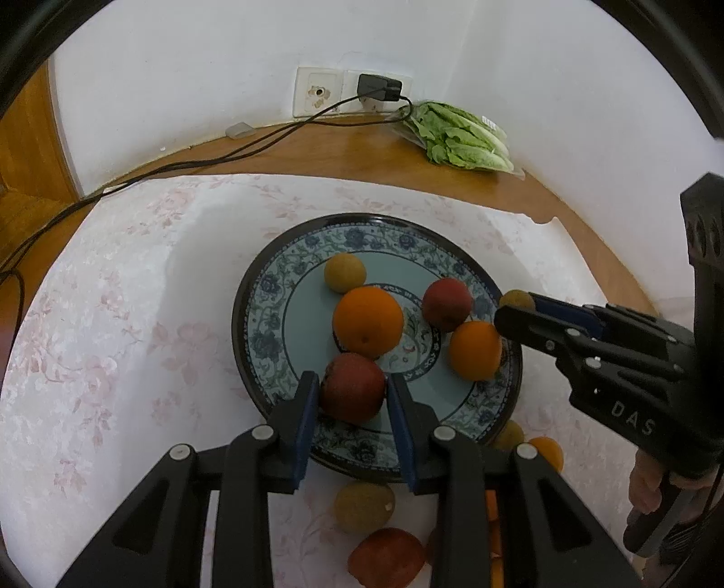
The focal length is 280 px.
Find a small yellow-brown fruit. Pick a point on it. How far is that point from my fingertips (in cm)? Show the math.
Where the fingertips would meet: pixel (349, 383), depth ≈ 13.1 cm
Small yellow-brown fruit: pixel (345, 272), depth ≈ 15.9 cm
Ahead = object depth - fingertip depth = 15.9 - 13.1 = 2.8 cm
Right of the fingertips ≈ -0.3 cm
Down from the fingertips ≈ -5.7 cm
Distance = √(ahead² + right² + down²) = √(2.8² + (-0.3)² + (-5.7)²) = 6.4 cm
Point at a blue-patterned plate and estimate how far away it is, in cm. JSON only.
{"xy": [283, 335], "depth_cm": 14.8}
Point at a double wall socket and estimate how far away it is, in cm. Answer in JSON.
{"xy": [317, 88], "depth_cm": 33.2}
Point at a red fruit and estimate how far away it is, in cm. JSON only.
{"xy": [446, 301], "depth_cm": 15.2}
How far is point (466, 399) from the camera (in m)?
0.145
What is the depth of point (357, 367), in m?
0.115
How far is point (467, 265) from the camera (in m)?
0.195
